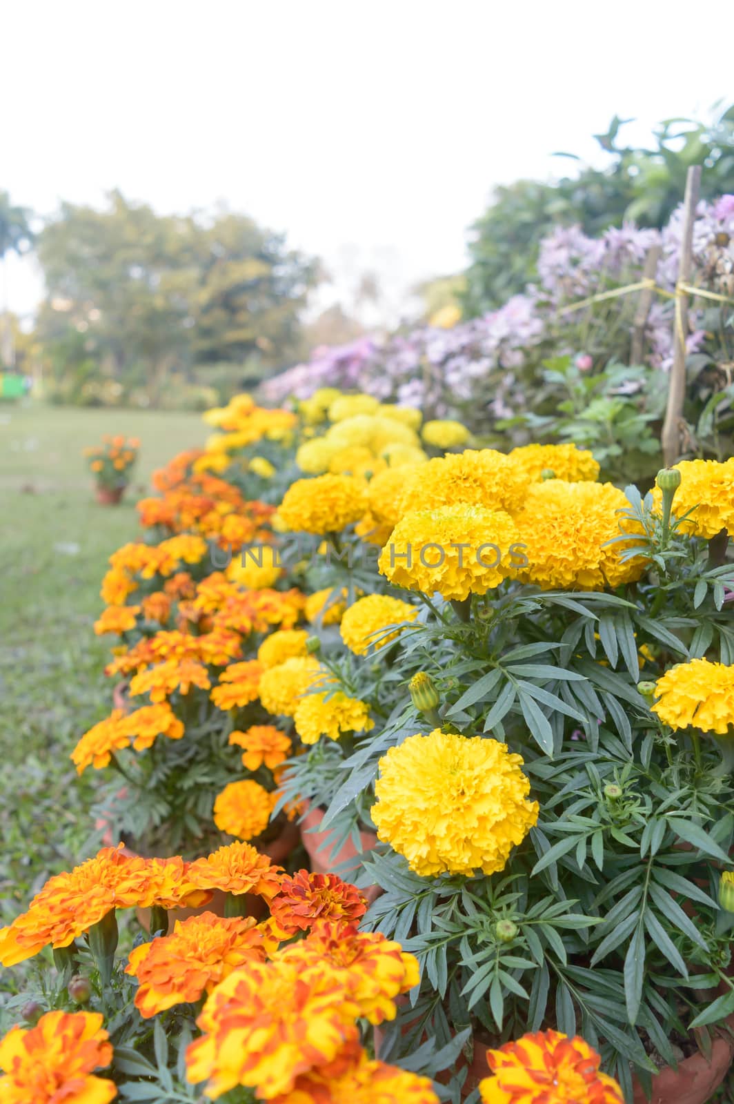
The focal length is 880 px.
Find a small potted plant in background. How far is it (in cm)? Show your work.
Location: (112, 466)
Endpoints: (104, 505), (119, 435)
Size in pixels = √((119 - 104)² + (505 - 435)²) = 72 px
Actual size ≈ 38.0 cm
Depth = focal length × actual size / size in pixels = 880 × 38.0 / 72 = 464.4 cm
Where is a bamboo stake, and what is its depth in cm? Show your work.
Location: (681, 323)
Endpoints: (668, 467), (692, 167)
Size in pixels = √((692 - 668)² + (467 - 167)²) = 301 px
Actual size ≈ 44.4 cm
Depth = focal length × actual size / size in pixels = 880 × 44.4 / 301 = 129.8 cm
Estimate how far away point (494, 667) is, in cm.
87.4
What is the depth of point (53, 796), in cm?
171.2
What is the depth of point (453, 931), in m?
0.81
